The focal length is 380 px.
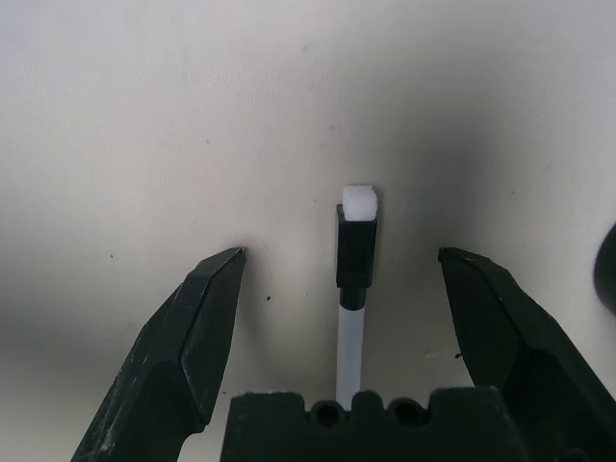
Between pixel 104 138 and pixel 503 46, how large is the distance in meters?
0.11

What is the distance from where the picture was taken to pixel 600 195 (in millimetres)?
117

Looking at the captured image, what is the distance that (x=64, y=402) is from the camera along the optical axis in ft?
0.52

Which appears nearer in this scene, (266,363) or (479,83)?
(479,83)

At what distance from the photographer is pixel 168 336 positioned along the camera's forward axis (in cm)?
7.9

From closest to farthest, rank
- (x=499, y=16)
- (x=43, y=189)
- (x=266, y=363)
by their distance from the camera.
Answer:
(x=499, y=16)
(x=43, y=189)
(x=266, y=363)

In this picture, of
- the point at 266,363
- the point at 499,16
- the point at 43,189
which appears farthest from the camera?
the point at 266,363

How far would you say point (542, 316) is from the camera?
0.274ft

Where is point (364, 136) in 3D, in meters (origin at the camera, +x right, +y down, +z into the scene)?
(0.017, -0.028, 0.109)

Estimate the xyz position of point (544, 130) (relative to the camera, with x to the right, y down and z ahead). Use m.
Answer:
(0.069, -0.029, 0.108)

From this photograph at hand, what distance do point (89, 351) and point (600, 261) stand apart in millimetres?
188

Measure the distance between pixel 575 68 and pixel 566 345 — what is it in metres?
0.07

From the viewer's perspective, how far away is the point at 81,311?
138mm

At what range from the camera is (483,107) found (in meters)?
0.10

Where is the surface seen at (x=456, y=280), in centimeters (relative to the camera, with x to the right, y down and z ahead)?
(4.4, 1.4, 11.0)

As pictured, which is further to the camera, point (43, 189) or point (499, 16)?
point (43, 189)

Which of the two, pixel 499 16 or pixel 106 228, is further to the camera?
pixel 106 228

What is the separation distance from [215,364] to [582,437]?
76 millimetres

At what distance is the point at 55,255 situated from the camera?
0.417 feet

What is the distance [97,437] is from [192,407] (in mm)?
23

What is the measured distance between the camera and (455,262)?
0.11m

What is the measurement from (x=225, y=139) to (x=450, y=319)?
10.1 centimetres

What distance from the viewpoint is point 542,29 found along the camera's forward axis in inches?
3.81
